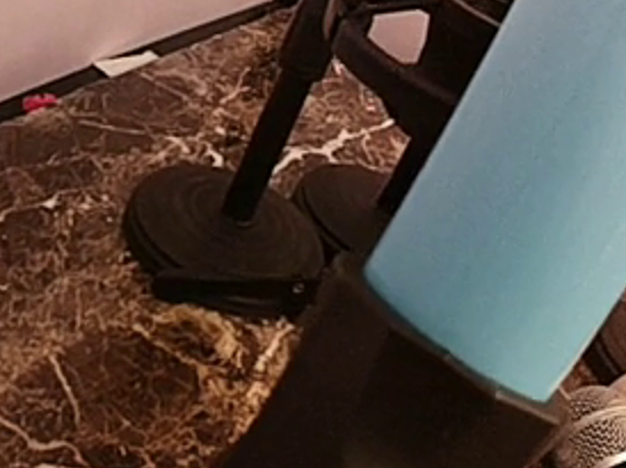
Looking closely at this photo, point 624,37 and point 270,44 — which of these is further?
point 270,44

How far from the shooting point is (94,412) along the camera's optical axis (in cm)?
29.6

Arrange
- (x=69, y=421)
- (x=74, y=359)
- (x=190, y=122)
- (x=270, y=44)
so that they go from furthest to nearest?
(x=270, y=44)
(x=190, y=122)
(x=74, y=359)
(x=69, y=421)

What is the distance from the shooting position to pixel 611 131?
88mm

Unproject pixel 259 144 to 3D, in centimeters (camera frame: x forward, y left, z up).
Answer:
(38.1, 2.6, 4.3)

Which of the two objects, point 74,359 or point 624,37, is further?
point 74,359

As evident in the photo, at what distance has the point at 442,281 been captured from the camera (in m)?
0.095

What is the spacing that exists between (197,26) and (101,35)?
0.167 m

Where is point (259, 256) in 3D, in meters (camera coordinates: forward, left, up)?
(0.391, 0.027, -0.011)

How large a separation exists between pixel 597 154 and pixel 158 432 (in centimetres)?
24.9

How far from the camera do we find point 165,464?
29.1cm

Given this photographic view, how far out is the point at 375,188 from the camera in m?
0.503

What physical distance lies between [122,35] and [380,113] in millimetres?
223

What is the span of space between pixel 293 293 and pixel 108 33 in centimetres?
27.6

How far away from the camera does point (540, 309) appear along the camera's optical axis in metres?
0.094

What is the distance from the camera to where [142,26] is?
0.599 metres

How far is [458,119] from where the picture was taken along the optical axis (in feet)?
0.326

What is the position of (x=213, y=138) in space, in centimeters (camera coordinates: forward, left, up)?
(50.7, 6.4, 6.3)

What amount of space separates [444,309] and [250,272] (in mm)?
290

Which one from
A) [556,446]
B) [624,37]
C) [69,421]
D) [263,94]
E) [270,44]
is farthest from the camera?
[270,44]

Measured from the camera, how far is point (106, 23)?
1.785ft

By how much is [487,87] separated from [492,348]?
0.105 feet

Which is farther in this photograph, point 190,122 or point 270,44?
point 270,44
